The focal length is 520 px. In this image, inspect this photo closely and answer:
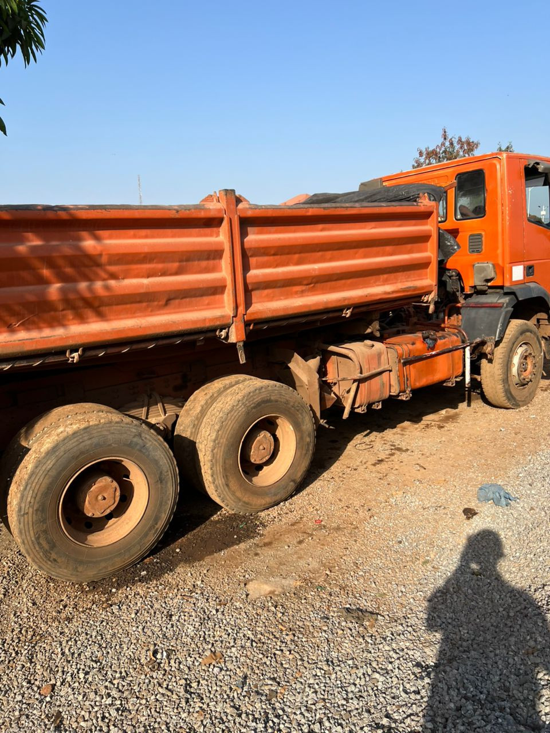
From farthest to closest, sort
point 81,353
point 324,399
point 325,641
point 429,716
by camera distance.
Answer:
point 324,399 → point 81,353 → point 325,641 → point 429,716

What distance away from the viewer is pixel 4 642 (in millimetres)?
2812

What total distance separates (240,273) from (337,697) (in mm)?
2691

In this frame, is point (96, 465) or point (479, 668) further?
point (96, 465)

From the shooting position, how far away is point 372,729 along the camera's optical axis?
7.22 feet

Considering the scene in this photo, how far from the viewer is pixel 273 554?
3.58 meters

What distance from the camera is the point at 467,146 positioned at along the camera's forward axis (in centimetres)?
1573

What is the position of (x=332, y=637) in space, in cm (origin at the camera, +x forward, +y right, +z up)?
(276, 31, -145)

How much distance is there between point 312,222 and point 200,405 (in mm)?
1733

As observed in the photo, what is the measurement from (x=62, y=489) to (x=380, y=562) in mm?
2082

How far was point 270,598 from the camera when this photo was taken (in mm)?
3102

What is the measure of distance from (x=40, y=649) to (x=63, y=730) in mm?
613

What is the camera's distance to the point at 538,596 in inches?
117

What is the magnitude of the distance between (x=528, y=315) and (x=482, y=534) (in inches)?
162

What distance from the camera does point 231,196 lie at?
3.70 metres

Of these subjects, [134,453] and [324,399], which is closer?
[134,453]

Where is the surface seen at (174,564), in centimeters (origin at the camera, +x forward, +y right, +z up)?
(350, -68, -135)

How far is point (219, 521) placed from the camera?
4.09 m

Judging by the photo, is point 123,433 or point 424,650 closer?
point 424,650

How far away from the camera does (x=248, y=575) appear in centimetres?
334

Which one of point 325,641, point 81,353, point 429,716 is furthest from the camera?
point 81,353

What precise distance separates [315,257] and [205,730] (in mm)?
3298

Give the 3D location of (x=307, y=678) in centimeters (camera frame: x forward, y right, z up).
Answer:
(248, 16, -150)
